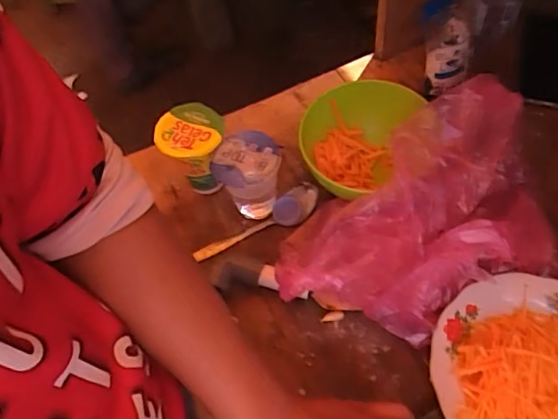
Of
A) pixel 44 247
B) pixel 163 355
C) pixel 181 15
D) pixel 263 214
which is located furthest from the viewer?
pixel 181 15

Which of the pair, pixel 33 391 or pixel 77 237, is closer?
pixel 33 391

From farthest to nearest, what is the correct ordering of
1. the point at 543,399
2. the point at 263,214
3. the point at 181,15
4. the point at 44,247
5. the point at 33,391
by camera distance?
the point at 181,15
the point at 263,214
the point at 543,399
the point at 44,247
the point at 33,391

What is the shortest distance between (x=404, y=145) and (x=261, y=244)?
19.3 cm

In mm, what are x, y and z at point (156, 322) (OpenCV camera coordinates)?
(-85, 79, 381)

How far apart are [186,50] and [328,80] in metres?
1.270

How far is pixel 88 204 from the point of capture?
33.3 centimetres

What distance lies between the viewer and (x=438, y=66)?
2.029 feet

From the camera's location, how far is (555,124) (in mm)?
605

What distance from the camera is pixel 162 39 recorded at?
179.1 cm

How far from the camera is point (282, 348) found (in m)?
0.529

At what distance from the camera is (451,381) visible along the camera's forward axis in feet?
1.550

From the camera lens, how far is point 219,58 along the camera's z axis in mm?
1850

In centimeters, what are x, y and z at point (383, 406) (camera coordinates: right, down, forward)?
(8.7, 16.1, 43.1)

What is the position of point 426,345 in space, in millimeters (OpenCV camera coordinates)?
(142, 130, 500)

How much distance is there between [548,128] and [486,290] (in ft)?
0.743

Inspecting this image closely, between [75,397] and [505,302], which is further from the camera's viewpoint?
[505,302]

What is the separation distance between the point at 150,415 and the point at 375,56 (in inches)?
21.14

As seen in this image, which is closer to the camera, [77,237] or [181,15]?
[77,237]

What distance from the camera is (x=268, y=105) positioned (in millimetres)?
688

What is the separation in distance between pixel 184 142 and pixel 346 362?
0.275m

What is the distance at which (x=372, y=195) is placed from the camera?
503 mm

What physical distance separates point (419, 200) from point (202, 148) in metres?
0.225
